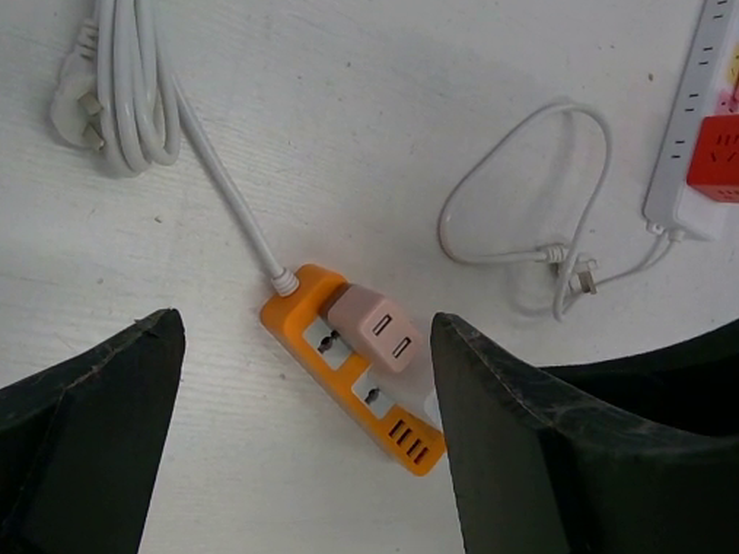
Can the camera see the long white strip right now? Yes.
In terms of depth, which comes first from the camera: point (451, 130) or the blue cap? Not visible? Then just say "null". null
